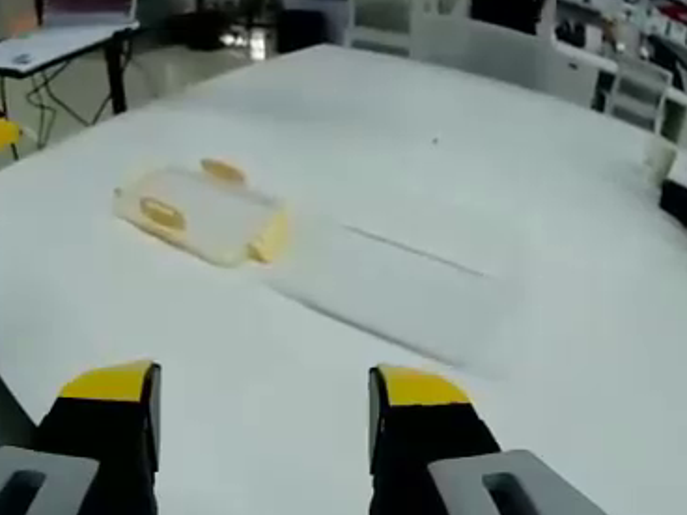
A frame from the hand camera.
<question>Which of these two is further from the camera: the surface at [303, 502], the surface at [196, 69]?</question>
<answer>the surface at [196, 69]</answer>
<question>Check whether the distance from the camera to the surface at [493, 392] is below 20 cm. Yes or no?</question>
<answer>no</answer>
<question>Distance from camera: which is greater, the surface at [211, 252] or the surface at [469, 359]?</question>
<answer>the surface at [211, 252]</answer>
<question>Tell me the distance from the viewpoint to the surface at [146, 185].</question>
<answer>approx. 40.4 cm</answer>
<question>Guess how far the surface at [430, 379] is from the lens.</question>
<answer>approx. 10.3 cm</answer>
